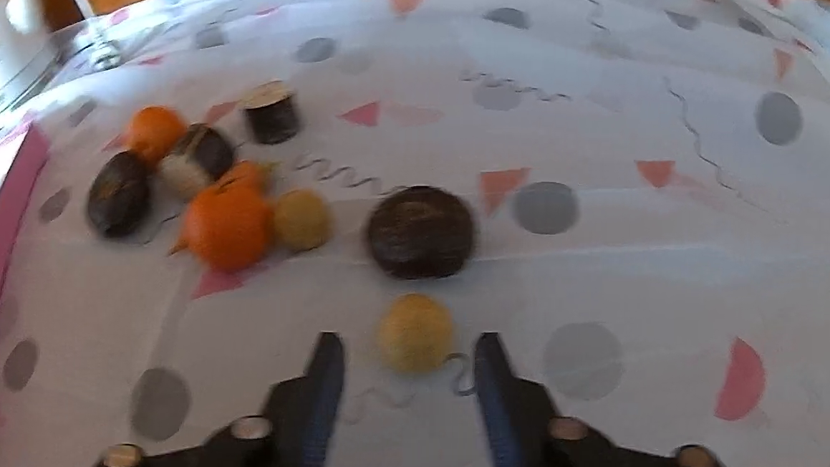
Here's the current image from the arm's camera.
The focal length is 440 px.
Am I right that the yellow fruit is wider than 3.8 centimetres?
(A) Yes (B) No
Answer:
(B)
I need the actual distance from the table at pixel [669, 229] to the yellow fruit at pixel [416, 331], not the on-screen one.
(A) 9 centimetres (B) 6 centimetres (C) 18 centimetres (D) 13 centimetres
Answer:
(D)
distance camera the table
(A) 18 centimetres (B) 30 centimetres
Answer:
(A)
